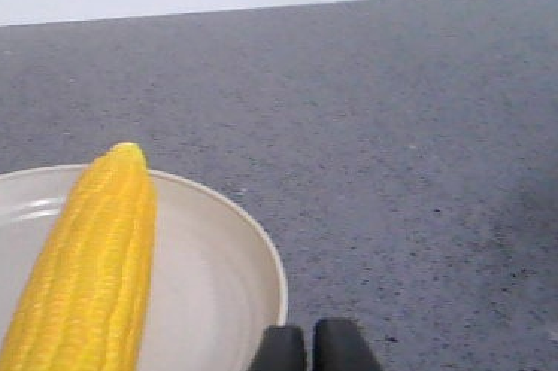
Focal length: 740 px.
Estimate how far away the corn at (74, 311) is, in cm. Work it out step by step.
Physical size ≈ 4.9 cm
Endpoints: (23, 292), (140, 337)
Size in pixels = √((140 - 23)² + (337 - 292)²) = 125 px
Depth = focal length × physical size / size in pixels = 740 × 4.9 / 125 = 29.0 cm
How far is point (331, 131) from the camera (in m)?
0.482
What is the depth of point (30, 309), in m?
0.280
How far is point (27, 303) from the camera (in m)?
0.286
